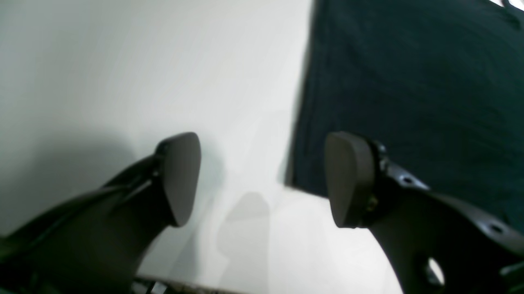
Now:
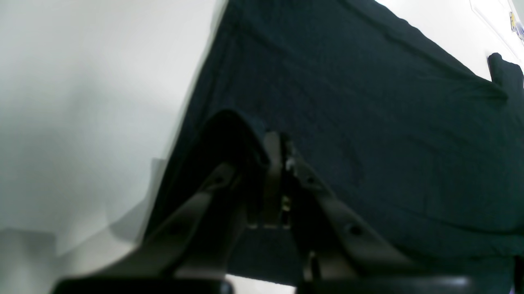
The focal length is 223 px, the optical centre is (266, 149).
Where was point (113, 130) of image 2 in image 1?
[244, 23]
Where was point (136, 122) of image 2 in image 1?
[257, 20]
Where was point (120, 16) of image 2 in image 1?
out of view
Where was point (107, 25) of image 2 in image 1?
out of view
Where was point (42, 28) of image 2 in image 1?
out of view
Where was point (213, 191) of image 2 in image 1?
on the gripper
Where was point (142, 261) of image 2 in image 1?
on the gripper
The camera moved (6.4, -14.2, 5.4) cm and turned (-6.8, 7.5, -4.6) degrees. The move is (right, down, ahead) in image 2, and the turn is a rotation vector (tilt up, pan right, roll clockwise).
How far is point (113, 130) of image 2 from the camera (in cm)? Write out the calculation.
In image 1: (244, 23)
Lens distortion: small
Corrected for the turn = (244, 23) rotated by (6.8, -7.5, 4.6) degrees = (223, -20)
Shift in y = -20 - 130 = -150 px
Pixels from centre = -20 - 149 = -169 px
Depth = (focal length · move down - pixels from centre · move ahead) / shift = (223 · (-14.2) - (-169) · 5.4) / (-150) = (-3166.6 - (-912.6)) / (-150) = -2254 / (-150) = 15.0 cm
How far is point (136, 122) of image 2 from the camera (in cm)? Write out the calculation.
In image 1: (257, 20)
Lens distortion: small
Corrected for the turn = (257, 20) rotated by (6.8, -7.5, 4.6) degrees = (238, -21)
Shift in y = -21 - 122 = -143 px
Pixels from centre = -21 - 149 = -170 px
Depth = (focal length · move down - pixels from centre · move ahead) / shift = (223 · (-14.2) - (-170) · 5.4) / (-143) = (-3166.6 - (-918)) / (-143) = -2248.6 / (-143) = 15.7 cm
